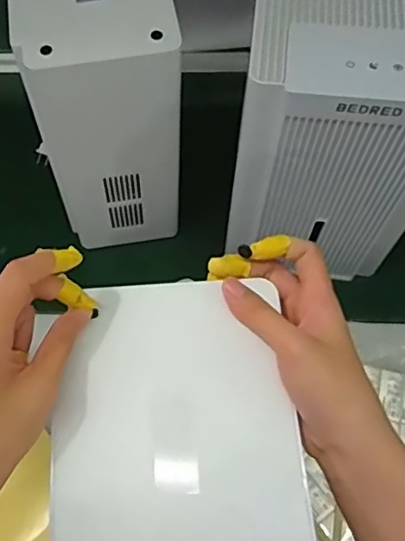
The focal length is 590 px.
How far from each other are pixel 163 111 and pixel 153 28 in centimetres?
8.8

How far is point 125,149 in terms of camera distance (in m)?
0.604

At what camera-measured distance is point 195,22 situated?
32.12 inches

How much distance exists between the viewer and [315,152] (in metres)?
0.535

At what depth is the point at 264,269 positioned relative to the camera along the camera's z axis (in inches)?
15.81

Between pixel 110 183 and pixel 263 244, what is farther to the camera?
pixel 110 183

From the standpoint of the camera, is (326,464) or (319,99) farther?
(319,99)

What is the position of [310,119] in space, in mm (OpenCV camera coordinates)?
(89, -126, 489)

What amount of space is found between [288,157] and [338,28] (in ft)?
0.392

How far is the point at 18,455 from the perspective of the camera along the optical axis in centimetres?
31.2

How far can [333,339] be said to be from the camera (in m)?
0.350

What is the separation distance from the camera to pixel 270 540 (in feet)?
1.089

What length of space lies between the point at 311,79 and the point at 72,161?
1.044 feet

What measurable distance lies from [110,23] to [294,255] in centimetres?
26.2

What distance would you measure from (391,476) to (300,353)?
0.249ft

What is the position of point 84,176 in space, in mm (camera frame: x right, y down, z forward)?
(-142, -113, 686)

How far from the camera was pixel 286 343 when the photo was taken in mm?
346

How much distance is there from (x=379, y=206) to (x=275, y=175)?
115mm

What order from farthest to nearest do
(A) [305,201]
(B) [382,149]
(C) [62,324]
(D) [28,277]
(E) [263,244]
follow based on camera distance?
(A) [305,201]
(B) [382,149]
(E) [263,244]
(C) [62,324]
(D) [28,277]

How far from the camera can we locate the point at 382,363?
71.0 centimetres

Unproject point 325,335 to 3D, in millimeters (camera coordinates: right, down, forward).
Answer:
(70, 37, 353)

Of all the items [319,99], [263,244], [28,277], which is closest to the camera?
[28,277]

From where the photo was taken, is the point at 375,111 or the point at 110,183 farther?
the point at 110,183
